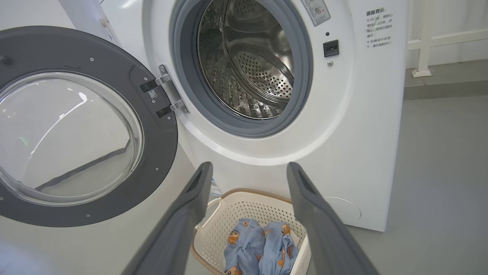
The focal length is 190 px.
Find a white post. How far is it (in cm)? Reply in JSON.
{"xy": [421, 71], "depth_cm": 75.8}
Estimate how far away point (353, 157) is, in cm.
33.3
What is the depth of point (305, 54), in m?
0.29
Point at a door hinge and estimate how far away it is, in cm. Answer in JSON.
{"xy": [165, 79], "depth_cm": 44.5}
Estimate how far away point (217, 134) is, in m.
0.50
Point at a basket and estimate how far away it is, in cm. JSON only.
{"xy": [244, 203], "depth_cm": 54.9}
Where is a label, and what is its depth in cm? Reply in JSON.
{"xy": [378, 34], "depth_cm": 21.8}
